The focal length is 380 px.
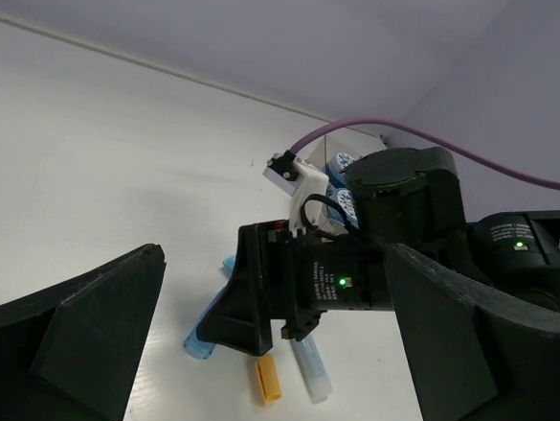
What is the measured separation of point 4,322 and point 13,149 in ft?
1.269

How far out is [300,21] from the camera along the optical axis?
2.215 ft

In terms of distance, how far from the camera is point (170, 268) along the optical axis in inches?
15.22

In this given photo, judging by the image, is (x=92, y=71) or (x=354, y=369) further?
(x=92, y=71)

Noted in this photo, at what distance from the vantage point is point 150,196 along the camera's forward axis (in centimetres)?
43.7

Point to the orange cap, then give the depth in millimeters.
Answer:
[267, 380], 341 millimeters

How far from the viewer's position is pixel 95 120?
471 millimetres

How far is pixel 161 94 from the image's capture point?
0.585 meters

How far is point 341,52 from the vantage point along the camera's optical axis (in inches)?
29.63

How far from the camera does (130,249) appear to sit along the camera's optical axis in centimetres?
37.7

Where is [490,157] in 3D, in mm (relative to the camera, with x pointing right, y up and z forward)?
(443, 111, 773)

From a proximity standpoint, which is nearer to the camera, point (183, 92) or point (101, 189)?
point (101, 189)

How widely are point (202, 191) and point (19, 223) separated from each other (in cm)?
20.5

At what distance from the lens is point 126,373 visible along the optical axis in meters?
0.120

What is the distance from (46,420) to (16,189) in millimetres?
343

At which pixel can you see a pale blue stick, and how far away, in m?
[311, 369], 0.382 m

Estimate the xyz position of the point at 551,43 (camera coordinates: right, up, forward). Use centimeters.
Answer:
(51.9, 31.8, 69.6)

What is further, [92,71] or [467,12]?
[467,12]

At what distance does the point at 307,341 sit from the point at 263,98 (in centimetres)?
52.6
